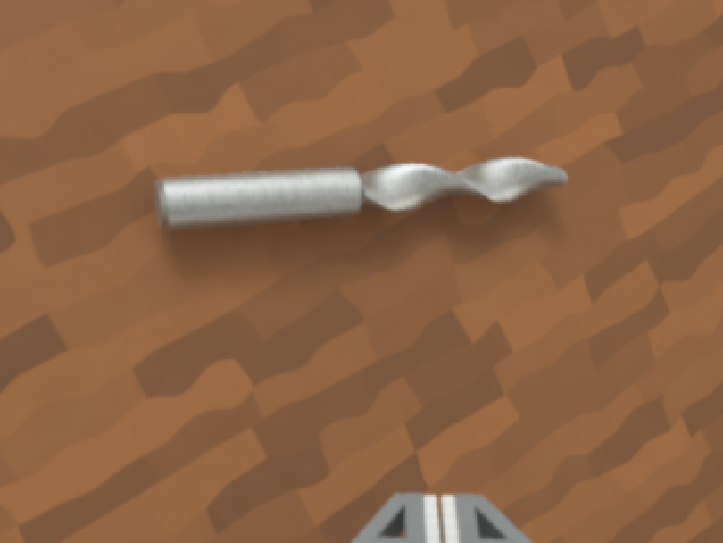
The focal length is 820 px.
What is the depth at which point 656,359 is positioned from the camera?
0.25 m

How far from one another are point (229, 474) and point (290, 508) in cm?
1.8

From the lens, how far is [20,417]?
18.5 centimetres

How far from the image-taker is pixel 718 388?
260 mm

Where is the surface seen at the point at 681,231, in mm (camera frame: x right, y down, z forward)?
(101, -13, 257)

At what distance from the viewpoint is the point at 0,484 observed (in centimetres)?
18.2

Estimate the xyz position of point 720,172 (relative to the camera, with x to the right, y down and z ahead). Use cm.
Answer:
(11.6, -3.2, 26.5)

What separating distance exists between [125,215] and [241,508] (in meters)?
0.08

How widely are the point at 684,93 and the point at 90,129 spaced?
0.587ft

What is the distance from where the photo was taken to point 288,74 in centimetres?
21.3

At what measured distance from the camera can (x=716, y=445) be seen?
259 mm

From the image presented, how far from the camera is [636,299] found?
250 millimetres

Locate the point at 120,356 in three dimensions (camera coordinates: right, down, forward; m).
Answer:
(-0.057, 0.020, 0.193)

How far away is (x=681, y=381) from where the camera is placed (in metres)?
0.26

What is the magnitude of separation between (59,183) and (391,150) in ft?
0.28

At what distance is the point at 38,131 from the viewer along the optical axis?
7.49 inches
